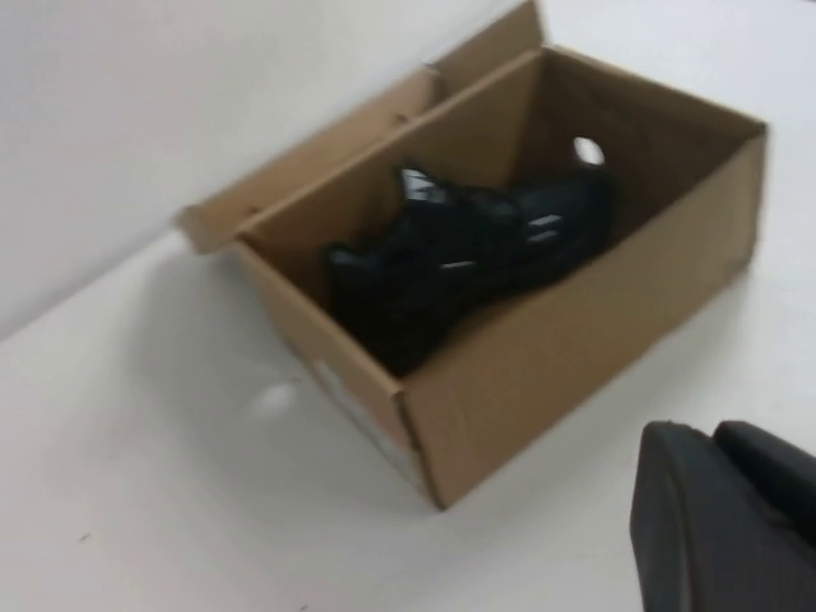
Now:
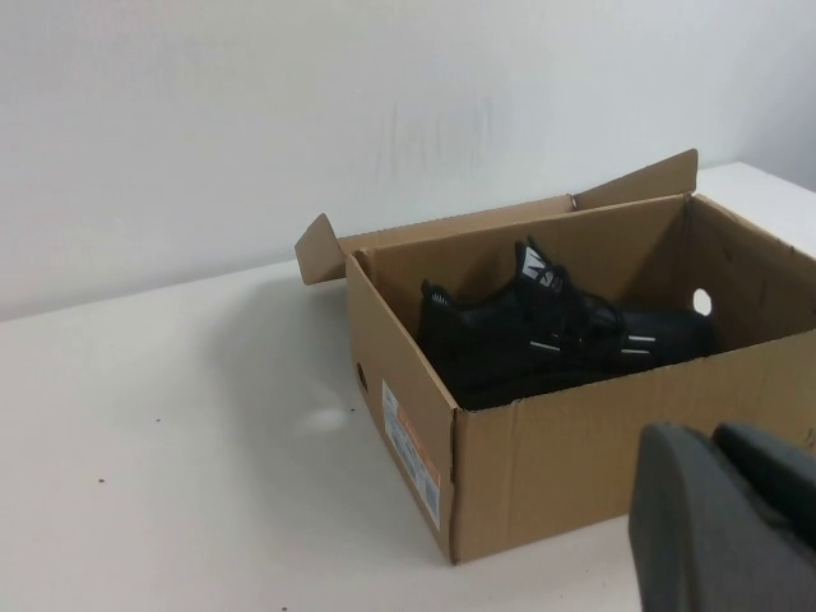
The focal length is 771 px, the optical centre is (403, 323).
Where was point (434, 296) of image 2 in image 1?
[334, 256]
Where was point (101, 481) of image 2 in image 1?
[84, 538]
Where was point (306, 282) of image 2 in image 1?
[201, 252]
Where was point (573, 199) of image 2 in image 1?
[433, 68]
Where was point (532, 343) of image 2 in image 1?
[442, 266]
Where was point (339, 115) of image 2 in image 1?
[162, 67]
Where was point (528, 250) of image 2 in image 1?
[409, 173]
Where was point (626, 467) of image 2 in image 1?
[567, 365]
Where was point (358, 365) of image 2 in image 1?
[287, 338]
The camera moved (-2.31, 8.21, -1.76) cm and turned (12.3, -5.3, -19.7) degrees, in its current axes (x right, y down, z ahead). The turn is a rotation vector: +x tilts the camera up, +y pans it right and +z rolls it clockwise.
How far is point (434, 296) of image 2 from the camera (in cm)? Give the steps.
Match in image 1: (334, 256)
Lens distortion: small
Without the rotation = (334, 256) rotated by (-12.3, 5.3, 19.7) degrees = (403, 412)
Shift in y = 412 - 296 = 116 px
Pixels from centre = 412 - 323 = 89 px
Depth = (focal length · move down - pixels from centre · move ahead) / shift = (771 · 8.21 - 89 · (-1.76)) / 116 = (6329.91 - (-156.64)) / 116 = 6486.55 / 116 = 55.9 cm
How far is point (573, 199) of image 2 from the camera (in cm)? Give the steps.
Match in image 1: (433, 68)
Lens distortion: small
Without the rotation = (433, 68) rotated by (-12.3, 5.3, 19.7) degrees = (555, 273)
Shift in y = 273 - 199 = 74 px
Pixels from centre = 273 - 323 = -50 px
Depth = (focal length · move down - pixels from centre · move ahead) / shift = (771 · 8.21 - (-50) · (-1.76)) / 74 = (6329.91 - 88) / 74 = 6241.91 / 74 = 84.4 cm
